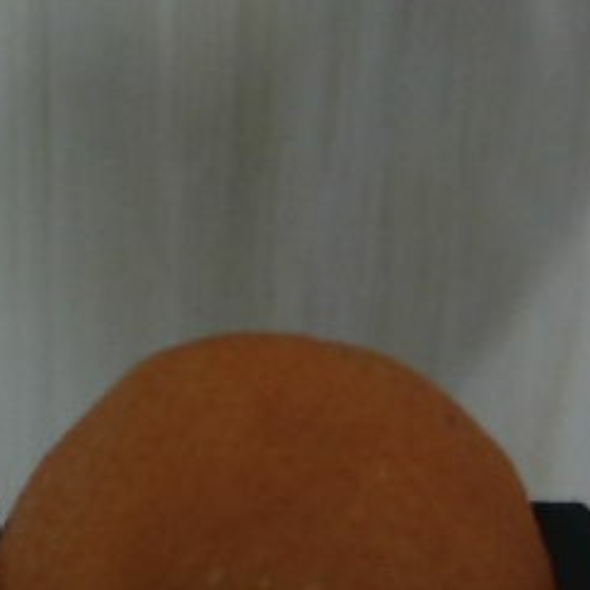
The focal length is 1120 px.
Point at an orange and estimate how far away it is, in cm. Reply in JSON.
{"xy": [276, 535], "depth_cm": 11.9}
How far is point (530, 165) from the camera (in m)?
0.200
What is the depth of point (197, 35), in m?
0.192
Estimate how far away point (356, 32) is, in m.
0.192
